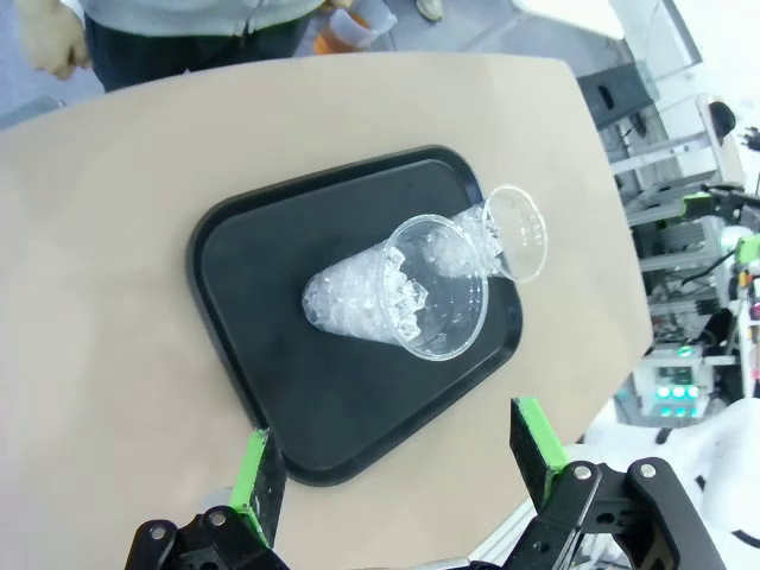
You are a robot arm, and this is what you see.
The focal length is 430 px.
<question>For my lab report, what is the width of the cup at pixel x=388, y=293?</question>
<answer>In reality, the cup at pixel x=388, y=293 is 0.109 m wide.</answer>
<question>When you look at this photo, can you tell me which of the two, the black tray at pixel x=339, y=400 or the cup at pixel x=388, y=293, is positioned farther away from the camera that took it?</question>
<answer>Between the black tray at pixel x=339, y=400 and the cup at pixel x=388, y=293, the more distant from the lens is the black tray.</answer>
